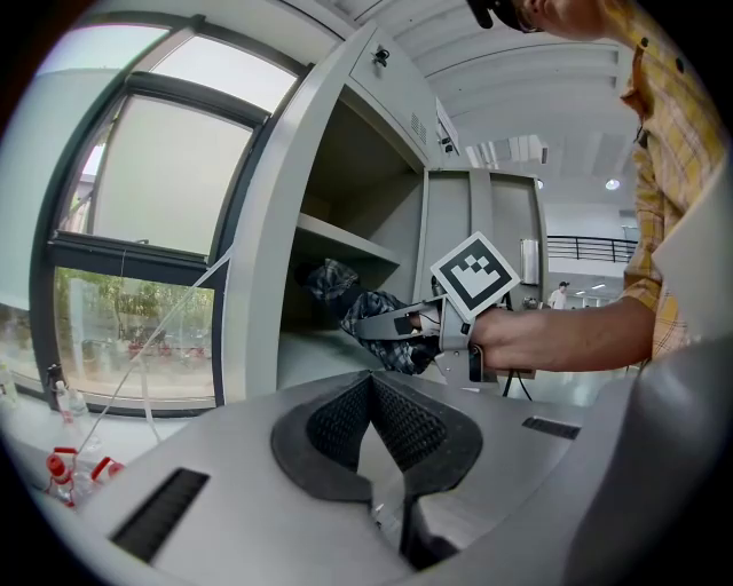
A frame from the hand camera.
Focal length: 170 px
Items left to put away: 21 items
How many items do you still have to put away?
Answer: 21 items
Work out how far the spot located at (344, 292) is from the camera's viewpoint. (in metres)
Answer: 0.238m.
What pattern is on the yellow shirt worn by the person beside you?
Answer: The shirt has a plaid pattern of crossing lines.
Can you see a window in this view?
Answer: Yes, on the left.
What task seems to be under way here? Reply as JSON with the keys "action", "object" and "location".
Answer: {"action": "putting in or taking out", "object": "dark patterned fabric item", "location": "open cabinet"}
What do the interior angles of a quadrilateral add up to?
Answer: The interior angles of a quadrilateral add up to 360 degrees.
